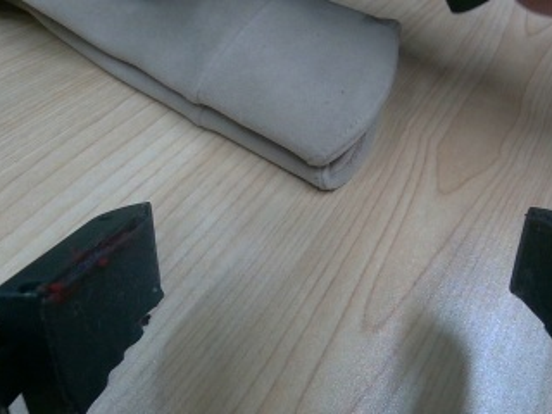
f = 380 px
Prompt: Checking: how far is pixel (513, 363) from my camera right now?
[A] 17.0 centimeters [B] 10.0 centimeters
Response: B

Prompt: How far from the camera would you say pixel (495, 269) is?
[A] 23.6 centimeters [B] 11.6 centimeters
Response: B

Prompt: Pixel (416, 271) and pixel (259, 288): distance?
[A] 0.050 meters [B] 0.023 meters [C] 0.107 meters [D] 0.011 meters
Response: A

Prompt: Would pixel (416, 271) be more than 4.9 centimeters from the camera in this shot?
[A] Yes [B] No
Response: A

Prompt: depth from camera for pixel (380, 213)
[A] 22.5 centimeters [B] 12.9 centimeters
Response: B

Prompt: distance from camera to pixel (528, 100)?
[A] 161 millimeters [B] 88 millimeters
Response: A

